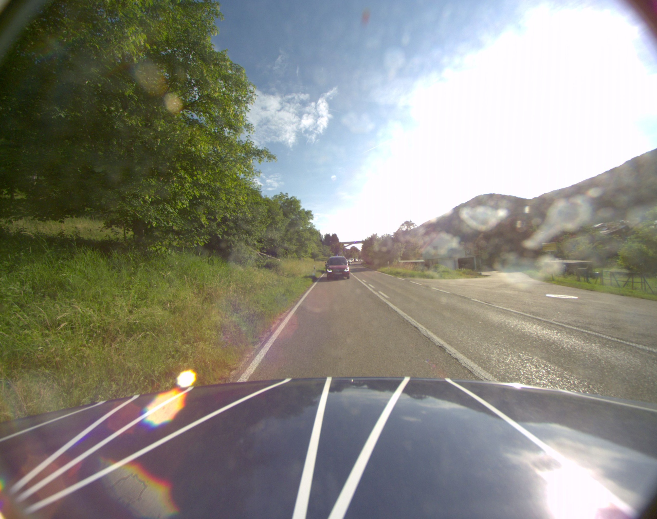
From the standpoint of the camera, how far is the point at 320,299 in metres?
9.83

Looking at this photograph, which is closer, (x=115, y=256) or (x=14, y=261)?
(x=14, y=261)

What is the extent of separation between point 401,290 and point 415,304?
12.0ft

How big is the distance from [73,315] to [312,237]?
121ft

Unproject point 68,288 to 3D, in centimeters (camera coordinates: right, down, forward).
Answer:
(-540, 54, 476)

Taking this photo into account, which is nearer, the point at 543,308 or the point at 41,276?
the point at 41,276

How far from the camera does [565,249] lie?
50806 millimetres

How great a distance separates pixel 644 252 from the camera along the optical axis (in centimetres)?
2510

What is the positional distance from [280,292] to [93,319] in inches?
262

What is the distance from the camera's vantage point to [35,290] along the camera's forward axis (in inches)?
175

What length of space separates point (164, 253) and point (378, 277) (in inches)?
550

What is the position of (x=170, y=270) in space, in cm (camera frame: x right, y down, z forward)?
(-565, 31, 820)

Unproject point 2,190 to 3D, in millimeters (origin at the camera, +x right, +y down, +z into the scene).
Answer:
(-8228, -1781, 5795)

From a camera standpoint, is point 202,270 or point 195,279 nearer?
point 195,279

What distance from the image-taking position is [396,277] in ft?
60.0

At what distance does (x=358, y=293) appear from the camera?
35.4 ft

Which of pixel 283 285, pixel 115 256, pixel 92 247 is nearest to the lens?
pixel 115 256

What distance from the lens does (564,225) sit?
2635 inches

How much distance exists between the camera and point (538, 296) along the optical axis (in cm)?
967

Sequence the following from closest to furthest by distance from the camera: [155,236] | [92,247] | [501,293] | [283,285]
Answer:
[92,247] → [155,236] → [501,293] → [283,285]

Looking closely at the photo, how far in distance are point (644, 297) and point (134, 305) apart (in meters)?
19.1

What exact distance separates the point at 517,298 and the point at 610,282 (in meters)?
12.6

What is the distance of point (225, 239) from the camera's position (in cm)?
1269
